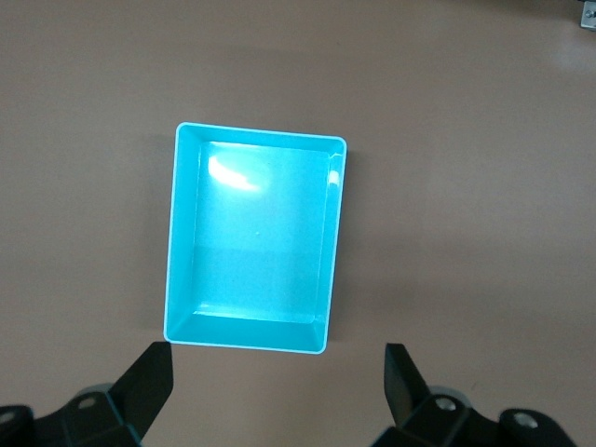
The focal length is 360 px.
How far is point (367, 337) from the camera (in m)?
0.65
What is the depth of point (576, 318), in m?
0.66
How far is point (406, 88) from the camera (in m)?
0.61
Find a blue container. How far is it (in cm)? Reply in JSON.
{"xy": [257, 193], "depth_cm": 61.6}
